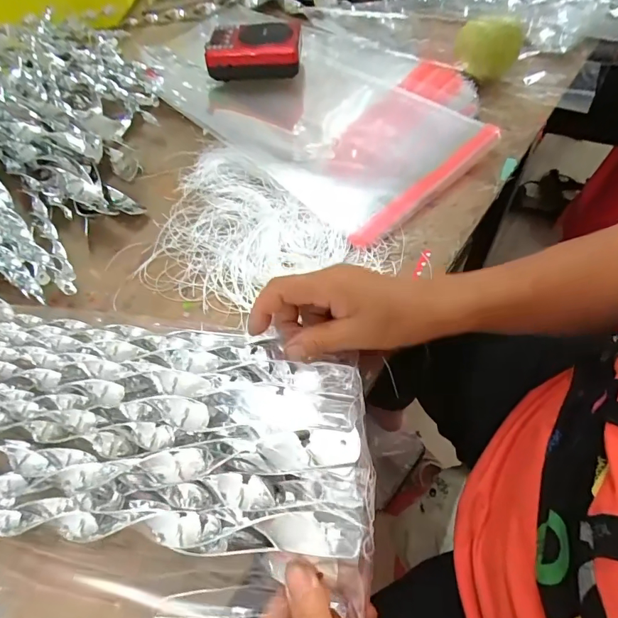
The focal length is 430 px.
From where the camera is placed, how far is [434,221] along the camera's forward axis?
1.409 ft

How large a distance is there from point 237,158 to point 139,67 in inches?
8.70

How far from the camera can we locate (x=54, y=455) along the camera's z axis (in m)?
0.282

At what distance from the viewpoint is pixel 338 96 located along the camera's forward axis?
2.034 ft

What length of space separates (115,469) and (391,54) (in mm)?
562

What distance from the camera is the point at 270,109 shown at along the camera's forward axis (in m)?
0.600

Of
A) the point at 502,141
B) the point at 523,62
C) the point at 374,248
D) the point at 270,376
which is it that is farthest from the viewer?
the point at 523,62

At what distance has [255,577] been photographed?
0.842 feet

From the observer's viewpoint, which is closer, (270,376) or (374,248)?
(270,376)

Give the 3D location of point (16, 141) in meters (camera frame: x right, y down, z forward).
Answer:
(-0.312, -0.179, 0.464)

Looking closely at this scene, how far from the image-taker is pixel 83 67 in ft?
1.900

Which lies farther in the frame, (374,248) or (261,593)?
(374,248)

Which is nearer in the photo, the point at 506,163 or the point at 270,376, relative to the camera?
the point at 270,376

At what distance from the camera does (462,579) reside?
326mm

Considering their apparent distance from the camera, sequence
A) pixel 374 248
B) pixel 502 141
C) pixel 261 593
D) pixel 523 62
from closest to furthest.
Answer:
pixel 261 593
pixel 374 248
pixel 502 141
pixel 523 62

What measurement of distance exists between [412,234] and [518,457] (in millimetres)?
214

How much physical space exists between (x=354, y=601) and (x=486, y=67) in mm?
607

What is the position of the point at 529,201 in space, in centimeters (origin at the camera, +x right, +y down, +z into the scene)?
(79.1, -38.6, 155.8)

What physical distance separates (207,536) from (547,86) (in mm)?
647

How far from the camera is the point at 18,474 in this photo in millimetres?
272

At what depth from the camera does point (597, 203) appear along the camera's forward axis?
1.071 m

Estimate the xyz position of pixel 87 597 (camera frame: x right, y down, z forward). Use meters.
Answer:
(-0.126, 0.164, 0.248)

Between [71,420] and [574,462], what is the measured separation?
332 mm
